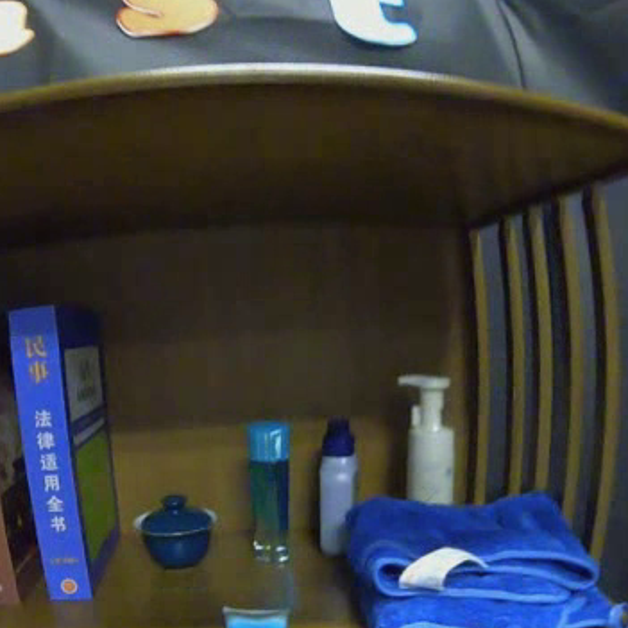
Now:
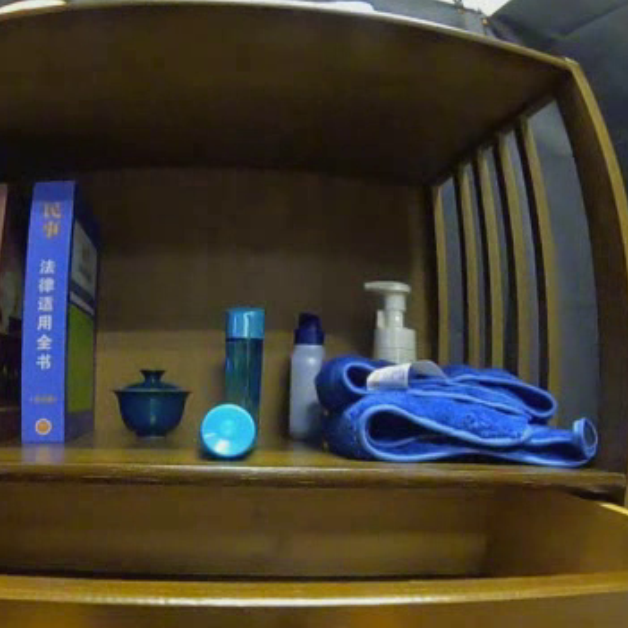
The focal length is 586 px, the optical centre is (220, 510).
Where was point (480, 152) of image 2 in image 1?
[535, 210]
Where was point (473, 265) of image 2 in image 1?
[520, 335]
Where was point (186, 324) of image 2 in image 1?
[205, 419]
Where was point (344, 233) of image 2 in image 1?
[372, 296]
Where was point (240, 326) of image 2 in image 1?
[263, 446]
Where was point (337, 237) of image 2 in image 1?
[364, 302]
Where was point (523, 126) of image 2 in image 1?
[594, 192]
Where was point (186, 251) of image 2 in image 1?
[197, 334]
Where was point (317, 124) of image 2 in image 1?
[336, 188]
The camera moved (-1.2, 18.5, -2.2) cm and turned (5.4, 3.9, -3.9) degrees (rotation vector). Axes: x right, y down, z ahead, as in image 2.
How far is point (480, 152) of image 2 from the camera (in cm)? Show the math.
In image 1: (535, 210)
Lens distortion: too large to triangulate
Depth ≈ 44.5 cm
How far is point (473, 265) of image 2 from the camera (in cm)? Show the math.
In image 1: (520, 335)
Lens distortion: too large to triangulate
Depth ≈ 50.9 cm
